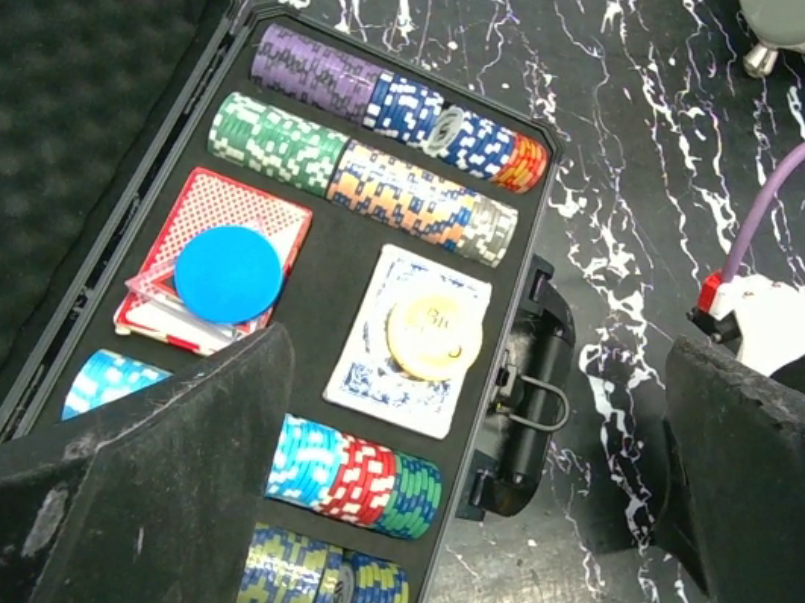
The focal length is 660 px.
What does the blue button located at column 226, row 273 measure across? Measure in cm. Answer in JSON.
=> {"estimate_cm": 4.9}
Estimate the distance from the camera to the yellow button located at column 435, row 331. Measure in cm. Answer in JSON.
=> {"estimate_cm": 34.1}
depth of the blue button located at column 226, row 273
Measure in cm. Answer in JSON.
=> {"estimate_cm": 31.5}
